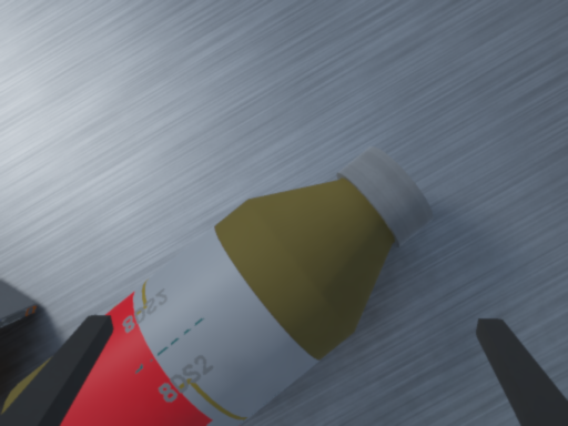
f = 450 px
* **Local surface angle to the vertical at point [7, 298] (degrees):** 24 deg
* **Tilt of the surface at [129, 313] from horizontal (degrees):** 40 deg
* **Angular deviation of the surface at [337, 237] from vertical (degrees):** 61 deg
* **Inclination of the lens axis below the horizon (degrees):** 76 deg
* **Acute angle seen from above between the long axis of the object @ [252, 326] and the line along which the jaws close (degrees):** 38 deg
